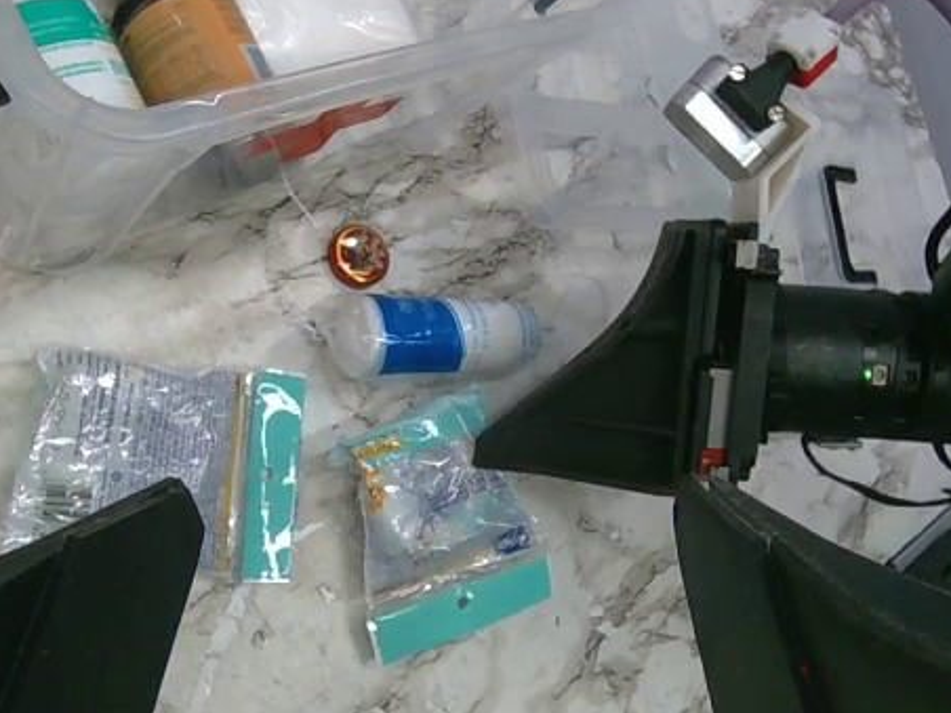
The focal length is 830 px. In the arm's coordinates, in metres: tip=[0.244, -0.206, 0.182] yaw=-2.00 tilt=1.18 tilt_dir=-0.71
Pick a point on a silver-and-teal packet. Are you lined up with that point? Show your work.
Silver-and-teal packet: pixel (163, 457)
Where the gripper would land if lowered vertically: (176, 536)
Error right in the picture ≈ -0.010 m
Error up in the picture ≈ 0.025 m
Picture right, in the arm's axes = (cos(yaw), sin(yaw)) = (cos(-2.00), sin(-2.00)) = (-0.416, -0.909)
Picture up, in the arm's axes = (-sin(yaw), cos(yaw)) = (0.909, -0.416)
Move = error right · picture right + error up · picture up = -0.010 · (-0.416, -0.909) + 0.025 · (0.909, -0.416) = (0.027, -0.001) m
Target = tip + move = (0.244, -0.206) + (0.027, -0.001) = (0.271, -0.207) m
Distance to move = √(0.027² + (-0.001)²) = 0.027 m
Lined up (within 0.02 m)? 0.027 ≥ 0.02, so no
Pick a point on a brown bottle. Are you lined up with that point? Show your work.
Brown bottle: pixel (175, 13)
Where the gripper would land if lowered vertically: (176, 536)
Error right in the picture ≈ -0.027 m
Error up in the picture ≈ 0.167 m
Picture right, in the arm's axes = (cos(yaw), sin(yaw)) = (cos(-2.00), sin(-2.00)) = (-0.416, -0.909)
Picture up, in the arm's axes = (-sin(yaw), cos(yaw)) = (0.909, -0.416)
Move = error right · picture right + error up · picture up = -0.027 · (-0.416, -0.909) + 0.167 · (0.909, -0.416) = (0.163, -0.045) m
Target = tip + move = (0.244, -0.206) + (0.163, -0.045) = (0.407, -0.251) m
Distance to move = √(0.163² + (-0.045)²) = 0.169 m
Lined up (within 0.02 m)? 0.169 ≥ 0.02, so no
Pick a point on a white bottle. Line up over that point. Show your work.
White bottle: pixel (47, 13)
Where the gripper would land if lowered vertically: (176, 536)
Error right in the picture ≈ -0.063 m
Error up in the picture ≈ 0.150 m
Picture right, in the arm's axes = (cos(yaw), sin(yaw)) = (cos(-2.00), sin(-2.00)) = (-0.416, -0.909)
Picture up, in the arm's axes = (-sin(yaw), cos(yaw)) = (0.909, -0.416)
Move = error right · picture right + error up · picture up = -0.063 · (-0.416, -0.909) + 0.150 · (0.909, -0.416) = (0.163, -0.005) m
Target = tip + move = (0.244, -0.206) + (0.163, -0.005) = (0.407, -0.211) m
Distance to move = √(0.163² + (-0.005)²) = 0.163 m
Lined up already (within 0.02 m)? 0.163 ≥ 0.02, so no
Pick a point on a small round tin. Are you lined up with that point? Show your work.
Small round tin: pixel (358, 257)
Where the gripper would land if lowered vertically: (176, 536)
Error right in the picture ≈ 0.061 m
Error up in the picture ≈ 0.114 m
Picture right, in the arm's axes = (cos(yaw), sin(yaw)) = (cos(-2.00), sin(-2.00)) = (-0.416, -0.909)
Picture up, in the arm's axes = (-sin(yaw), cos(yaw)) = (0.909, -0.416)
Move = error right · picture right + error up · picture up = 0.061 · (-0.416, -0.909) + 0.114 · (0.909, -0.416) = (0.078, -0.103) m
Target = tip + move = (0.244, -0.206) + (0.078, -0.103) = (0.322, -0.309) m
Distance to move = √(0.078² + (-0.103)²) = 0.129 m
Lined up (within 0.02 m)? 0.129 ≥ 0.02, so no
